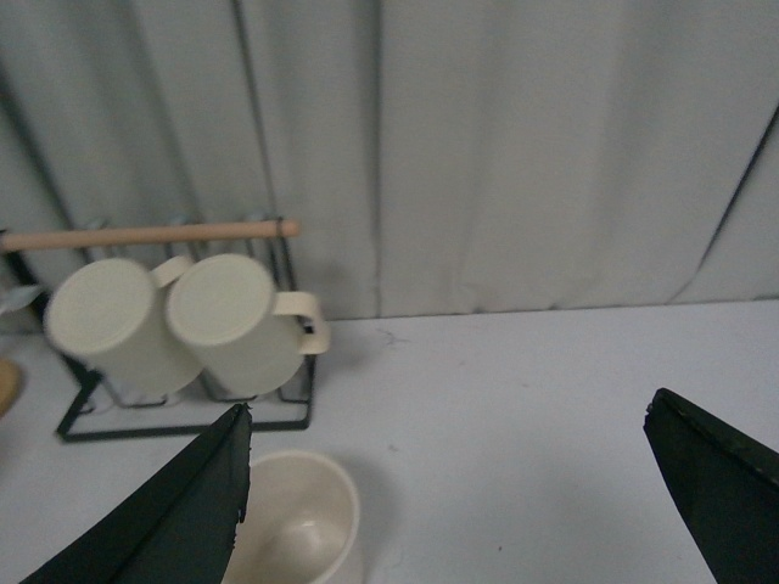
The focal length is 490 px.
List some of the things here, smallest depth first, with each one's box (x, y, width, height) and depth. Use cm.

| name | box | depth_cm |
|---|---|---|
| white cup | [45, 257, 157, 140] | 33.0 |
| white cup | [166, 254, 164, 143] | 33.1 |
| white curtain | [0, 0, 779, 318] | 40.4 |
| black wire dish rack | [0, 217, 316, 226] | 45.9 |

